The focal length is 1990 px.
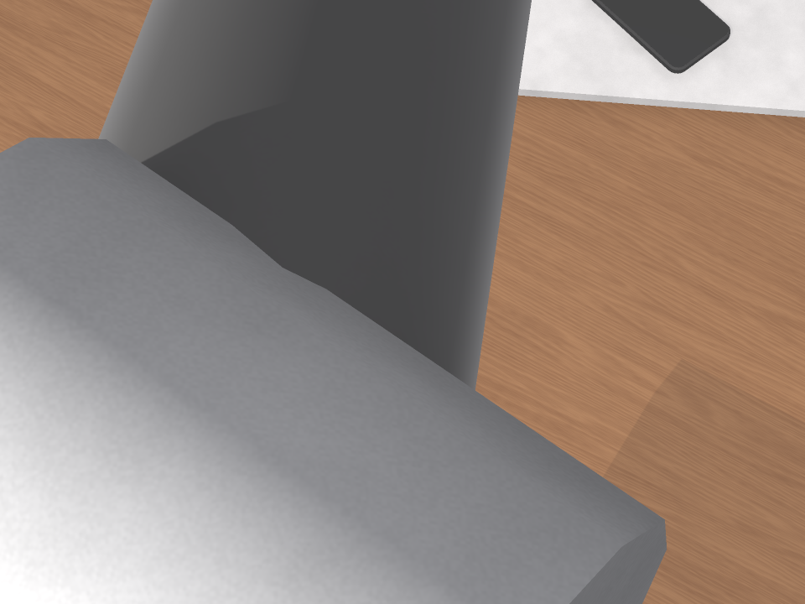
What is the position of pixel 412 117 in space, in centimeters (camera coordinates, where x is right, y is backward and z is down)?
(0.1, -29.6, -2.7)

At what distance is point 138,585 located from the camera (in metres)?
0.220

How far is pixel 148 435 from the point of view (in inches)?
8.96

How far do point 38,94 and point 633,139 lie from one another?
1.700 ft

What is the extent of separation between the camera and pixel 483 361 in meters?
1.609

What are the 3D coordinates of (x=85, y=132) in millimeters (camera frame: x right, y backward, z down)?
(-273, -1714, -146)

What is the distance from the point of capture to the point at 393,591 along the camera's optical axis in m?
0.219

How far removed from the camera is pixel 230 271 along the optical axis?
24.9cm

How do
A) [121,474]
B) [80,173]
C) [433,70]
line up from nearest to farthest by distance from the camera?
[121,474] → [80,173] → [433,70]

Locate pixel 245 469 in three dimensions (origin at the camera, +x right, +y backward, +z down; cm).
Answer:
(-1.8, -22.6, 1.9)

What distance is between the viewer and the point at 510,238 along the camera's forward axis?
1665mm

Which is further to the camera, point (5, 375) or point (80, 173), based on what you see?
point (80, 173)

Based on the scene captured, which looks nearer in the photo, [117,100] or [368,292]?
[368,292]

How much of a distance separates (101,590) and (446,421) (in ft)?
0.151

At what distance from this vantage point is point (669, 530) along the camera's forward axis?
153.9 centimetres

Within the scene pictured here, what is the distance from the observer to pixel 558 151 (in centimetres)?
170.7

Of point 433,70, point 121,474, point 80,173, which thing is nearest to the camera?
point 121,474

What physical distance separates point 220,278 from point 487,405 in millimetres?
38

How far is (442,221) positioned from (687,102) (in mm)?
1461

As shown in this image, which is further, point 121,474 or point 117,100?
point 117,100

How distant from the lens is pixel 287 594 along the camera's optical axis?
219 mm

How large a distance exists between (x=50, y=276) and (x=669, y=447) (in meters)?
1.363
